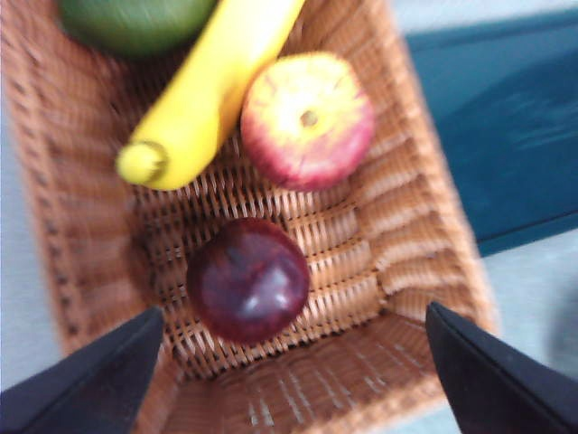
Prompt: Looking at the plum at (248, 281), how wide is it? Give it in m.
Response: 0.056 m.

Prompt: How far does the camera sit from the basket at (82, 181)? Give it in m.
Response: 0.200 m.

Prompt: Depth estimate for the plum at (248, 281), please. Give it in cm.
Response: 18.4 cm.

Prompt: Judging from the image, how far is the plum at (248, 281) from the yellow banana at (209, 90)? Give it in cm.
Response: 9.7 cm.

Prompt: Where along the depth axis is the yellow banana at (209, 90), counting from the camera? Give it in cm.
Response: 20.6 cm.

